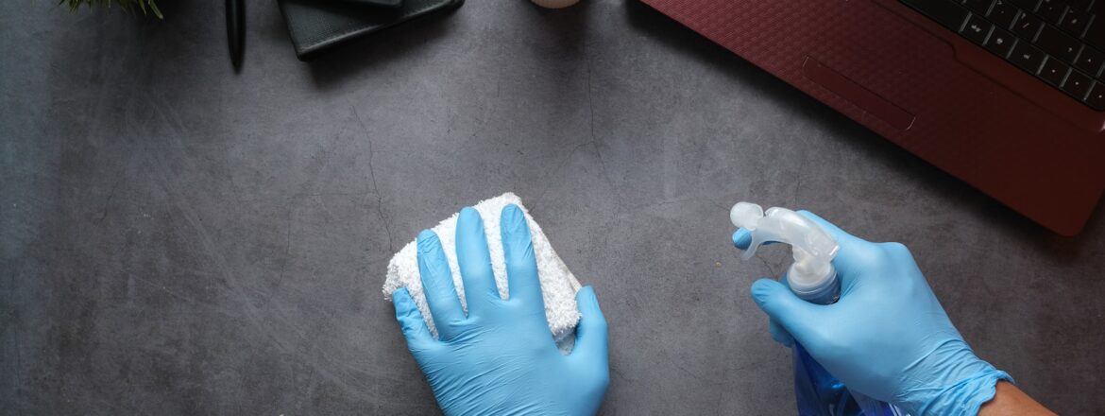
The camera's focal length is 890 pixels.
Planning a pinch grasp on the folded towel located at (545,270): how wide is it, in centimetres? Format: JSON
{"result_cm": 10.6}
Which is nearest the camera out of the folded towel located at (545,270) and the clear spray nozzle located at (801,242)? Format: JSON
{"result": "clear spray nozzle"}
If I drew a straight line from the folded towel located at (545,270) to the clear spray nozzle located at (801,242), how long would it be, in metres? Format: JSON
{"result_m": 0.172}
